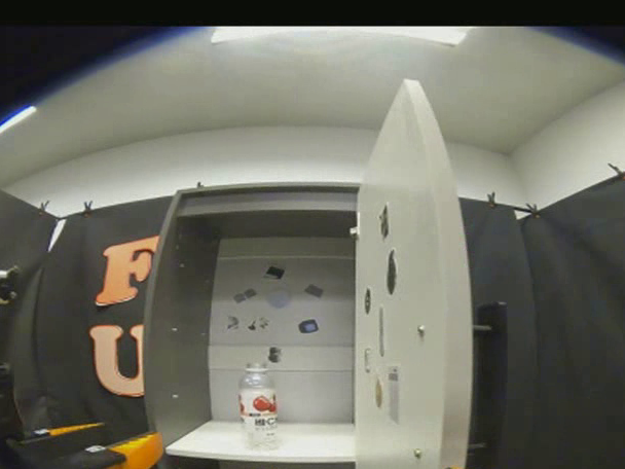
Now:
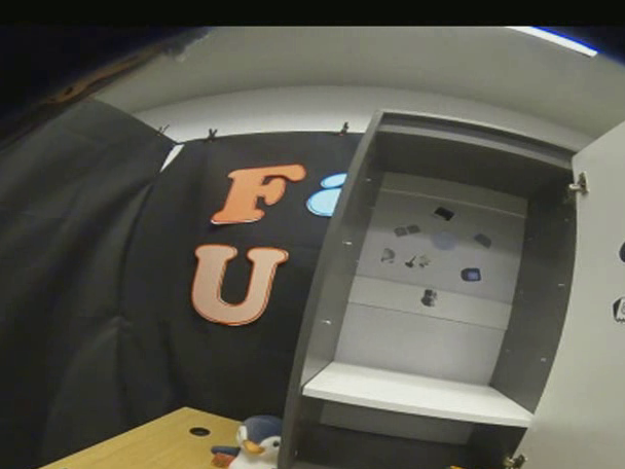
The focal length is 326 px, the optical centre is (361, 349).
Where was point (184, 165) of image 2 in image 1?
[68, 242]
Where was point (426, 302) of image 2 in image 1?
[272, 359]
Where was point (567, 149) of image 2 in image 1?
[357, 188]
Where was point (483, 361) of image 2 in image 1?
[338, 402]
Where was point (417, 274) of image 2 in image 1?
[260, 335]
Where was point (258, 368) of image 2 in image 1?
hidden
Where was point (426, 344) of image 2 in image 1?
[281, 393]
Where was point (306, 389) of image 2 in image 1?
[169, 449]
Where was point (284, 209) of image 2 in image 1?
[154, 284]
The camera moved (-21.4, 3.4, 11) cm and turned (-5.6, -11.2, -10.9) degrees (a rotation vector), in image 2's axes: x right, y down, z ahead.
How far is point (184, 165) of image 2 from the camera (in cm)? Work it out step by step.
Match in image 1: (68, 242)
Lens distortion: too large to triangulate
Estimated depth: about 90.9 cm
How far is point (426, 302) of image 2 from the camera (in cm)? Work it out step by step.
Match in image 1: (272, 359)
Lens distortion: too large to triangulate
Estimated depth: about 75.5 cm
